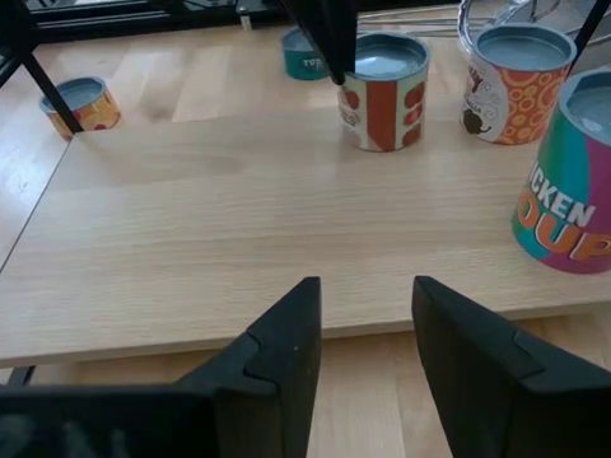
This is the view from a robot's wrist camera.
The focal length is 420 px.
Going from the top of the image toward the bottom, which do you get to later: the pink can at (x=609, y=166) or the red-labelled can at (x=386, y=92)?

The pink can.

Suppose a robot drags the pink can at (x=609, y=166) a little to the left. Relative to the image, is that toward the centre or away from the centre?

Toward the centre.

If a reach ended at the pink can at (x=609, y=166) instead of the red-labelled can at (x=386, y=92), which way must the arm go to fix it, left or right?

Left.

Comparing closeness to the camera, which of these claims is a mistake: the red-labelled can at (x=386, y=92) is nearer or the pink can at (x=609, y=166) is nearer?

The red-labelled can is nearer.

Which of the pink can at (x=609, y=166) or the red-labelled can at (x=386, y=92) survives longer if the picture is cropped downward from its top?

The pink can.

